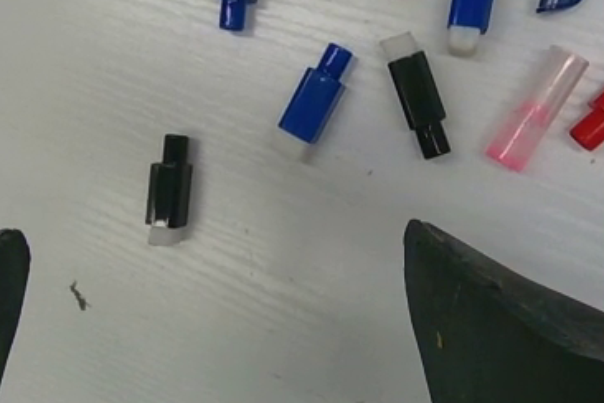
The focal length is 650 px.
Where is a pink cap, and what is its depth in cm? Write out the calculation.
Pixel: (517, 141)
Endpoints: (502, 163), (571, 53)
Apparent size = √((571 - 502)² + (163 - 53)²) = 130 px
True size ≈ 3.8 cm
Distance = focal length · true size / apparent size = 650 · 3.8 / 130 = 19.0 cm
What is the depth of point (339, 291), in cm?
22.5
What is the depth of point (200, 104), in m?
0.24
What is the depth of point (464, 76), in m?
0.21
